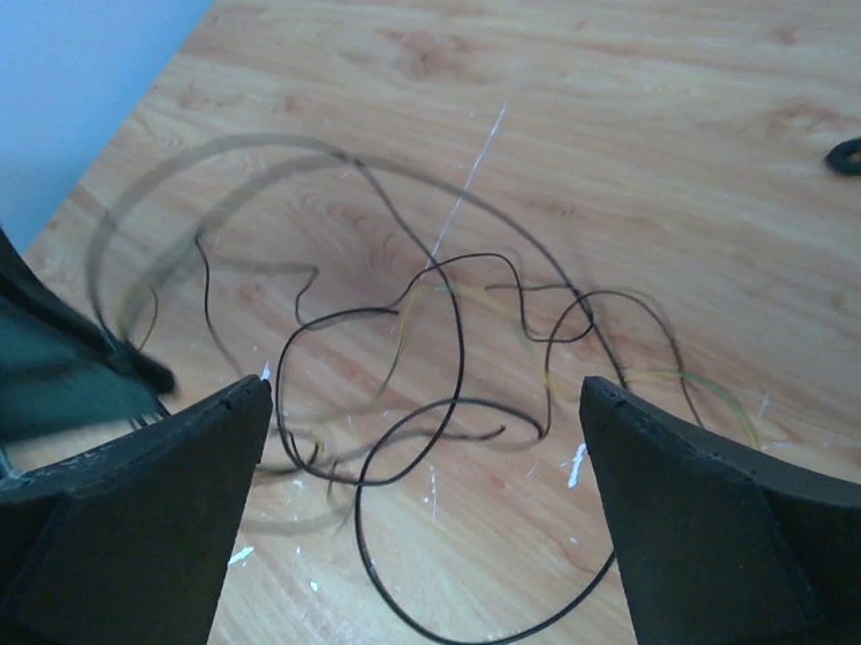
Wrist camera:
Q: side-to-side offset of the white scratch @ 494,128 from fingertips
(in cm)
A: 6.2 centimeters to the right
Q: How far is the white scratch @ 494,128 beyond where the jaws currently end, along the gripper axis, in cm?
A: 31.4 centimeters
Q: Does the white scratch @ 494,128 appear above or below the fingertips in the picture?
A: above
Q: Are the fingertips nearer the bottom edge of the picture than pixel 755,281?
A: yes
